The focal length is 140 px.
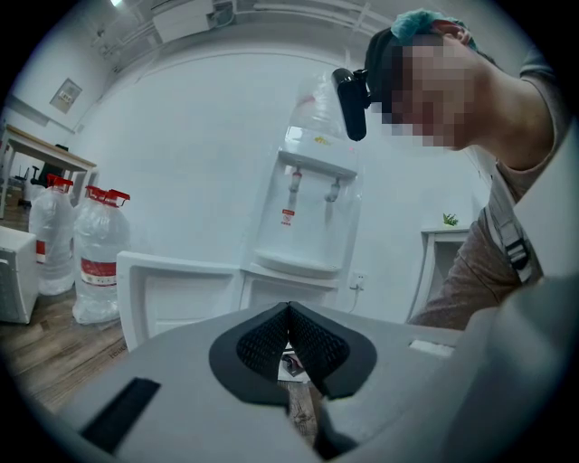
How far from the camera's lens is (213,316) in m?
0.33

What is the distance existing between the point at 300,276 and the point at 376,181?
28.60 inches

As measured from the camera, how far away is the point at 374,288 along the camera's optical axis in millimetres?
672

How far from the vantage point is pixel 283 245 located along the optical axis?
1.240 feet

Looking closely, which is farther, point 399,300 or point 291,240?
point 399,300

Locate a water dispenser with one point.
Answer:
(308, 217)

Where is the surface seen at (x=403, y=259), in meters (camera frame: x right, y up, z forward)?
(0.713, -0.171, 0.693)

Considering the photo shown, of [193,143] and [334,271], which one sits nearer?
[334,271]

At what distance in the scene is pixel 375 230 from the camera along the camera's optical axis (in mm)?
682

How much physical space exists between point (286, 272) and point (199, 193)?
49.6cm

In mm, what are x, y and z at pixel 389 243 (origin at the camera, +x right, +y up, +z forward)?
(582, -70, 687)

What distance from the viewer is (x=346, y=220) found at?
0.38 m

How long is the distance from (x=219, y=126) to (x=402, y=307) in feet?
5.01

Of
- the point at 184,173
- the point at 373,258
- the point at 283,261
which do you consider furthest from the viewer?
the point at 373,258

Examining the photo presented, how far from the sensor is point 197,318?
296 mm

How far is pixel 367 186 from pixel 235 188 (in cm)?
68.9

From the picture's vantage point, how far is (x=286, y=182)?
15.26 inches

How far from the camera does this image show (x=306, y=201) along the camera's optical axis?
1.284 feet
